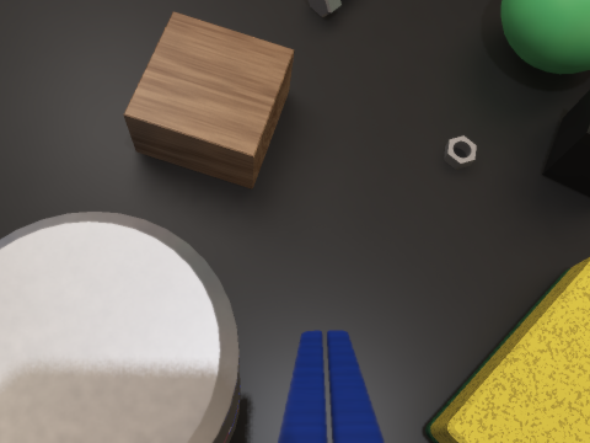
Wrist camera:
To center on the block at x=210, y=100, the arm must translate left.
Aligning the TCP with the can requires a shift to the left.
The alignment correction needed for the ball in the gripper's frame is 11.1 centimeters to the right and 3.3 centimeters up.
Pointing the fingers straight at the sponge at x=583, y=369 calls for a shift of 9.9 centimeters to the right and 7.6 centimeters down.
